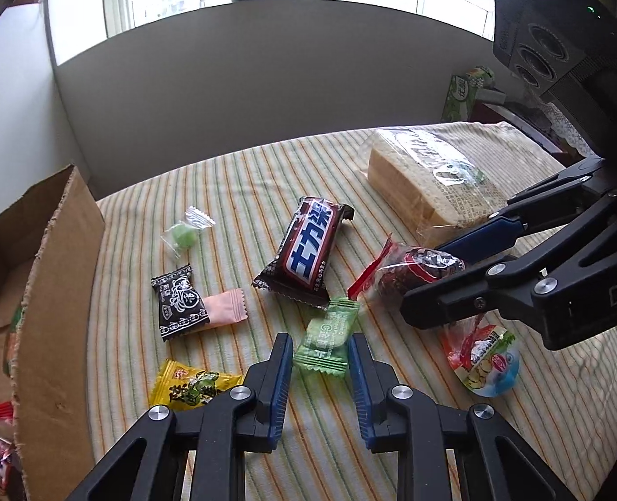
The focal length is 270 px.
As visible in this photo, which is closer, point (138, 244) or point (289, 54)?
point (138, 244)

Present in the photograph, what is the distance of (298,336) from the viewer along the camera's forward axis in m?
0.134

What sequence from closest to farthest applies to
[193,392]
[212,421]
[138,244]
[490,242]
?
[212,421] < [193,392] < [490,242] < [138,244]

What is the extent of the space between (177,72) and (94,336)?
1.906ft

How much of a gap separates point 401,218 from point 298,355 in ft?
0.403

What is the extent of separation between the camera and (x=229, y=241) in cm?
17.6

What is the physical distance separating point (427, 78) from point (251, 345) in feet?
2.975

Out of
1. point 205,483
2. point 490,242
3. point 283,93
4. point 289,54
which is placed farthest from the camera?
point 283,93

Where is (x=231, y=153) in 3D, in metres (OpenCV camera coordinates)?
(-0.076, -0.095, 0.249)

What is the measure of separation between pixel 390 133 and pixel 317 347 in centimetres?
16.7

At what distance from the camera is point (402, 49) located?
1.931 feet

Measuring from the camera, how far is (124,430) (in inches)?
3.67

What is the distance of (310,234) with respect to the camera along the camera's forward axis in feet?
0.506

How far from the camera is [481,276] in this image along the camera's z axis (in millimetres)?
85

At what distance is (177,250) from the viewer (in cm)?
17.1

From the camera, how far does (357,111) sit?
0.711 meters

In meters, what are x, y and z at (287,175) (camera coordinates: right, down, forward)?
(-0.017, -0.063, 0.223)

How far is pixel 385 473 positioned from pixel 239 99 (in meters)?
0.698

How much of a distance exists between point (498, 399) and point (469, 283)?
0.257ft

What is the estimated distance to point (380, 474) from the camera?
0.086 metres

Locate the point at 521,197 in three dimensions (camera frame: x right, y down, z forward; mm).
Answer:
(126, -34, 124)

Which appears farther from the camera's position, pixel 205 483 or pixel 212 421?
pixel 212 421

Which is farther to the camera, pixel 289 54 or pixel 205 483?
pixel 289 54
